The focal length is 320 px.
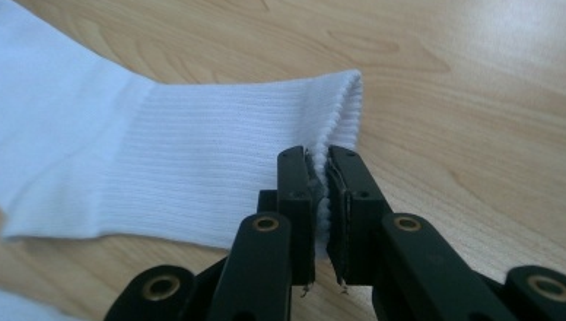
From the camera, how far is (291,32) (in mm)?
166

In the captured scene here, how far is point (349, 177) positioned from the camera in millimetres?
82

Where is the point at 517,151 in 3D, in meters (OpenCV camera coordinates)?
(0.094, -0.004, 0.125)

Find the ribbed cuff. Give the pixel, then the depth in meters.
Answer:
(199,155), 0.123 meters

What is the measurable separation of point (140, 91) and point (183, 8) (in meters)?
0.063

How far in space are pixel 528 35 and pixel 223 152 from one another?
0.504ft

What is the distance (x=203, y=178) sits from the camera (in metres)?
0.118

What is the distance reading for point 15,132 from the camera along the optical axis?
0.490 ft

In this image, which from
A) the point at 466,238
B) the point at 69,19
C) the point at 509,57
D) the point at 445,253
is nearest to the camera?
the point at 445,253

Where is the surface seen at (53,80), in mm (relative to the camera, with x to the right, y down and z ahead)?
(-120, -42, 165)

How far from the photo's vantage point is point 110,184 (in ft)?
0.405

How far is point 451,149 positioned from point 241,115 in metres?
0.088

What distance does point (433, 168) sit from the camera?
12.6 centimetres

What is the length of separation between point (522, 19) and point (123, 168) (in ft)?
0.650

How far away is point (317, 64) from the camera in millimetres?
155

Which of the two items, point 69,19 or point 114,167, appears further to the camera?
point 69,19

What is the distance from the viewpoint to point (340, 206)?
7.9cm

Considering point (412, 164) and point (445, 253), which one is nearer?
point (445, 253)
